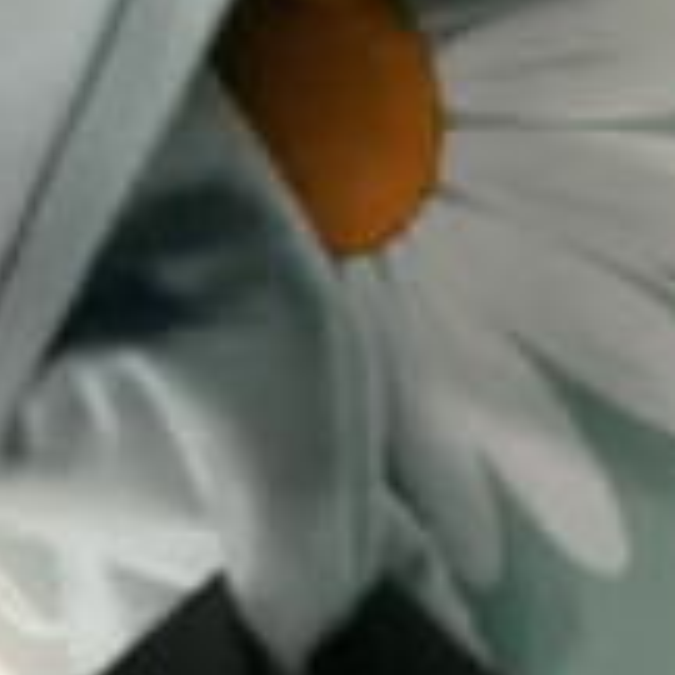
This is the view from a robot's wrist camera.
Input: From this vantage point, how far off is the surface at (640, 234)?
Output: 15.6cm.
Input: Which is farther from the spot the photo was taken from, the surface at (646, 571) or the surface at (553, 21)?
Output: The surface at (646, 571).
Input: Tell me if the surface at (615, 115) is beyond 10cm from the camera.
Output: Yes.
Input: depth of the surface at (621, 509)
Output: 17.4cm.
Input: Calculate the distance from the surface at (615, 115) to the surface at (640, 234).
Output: 1.3cm.
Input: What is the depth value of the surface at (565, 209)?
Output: 16.1cm.
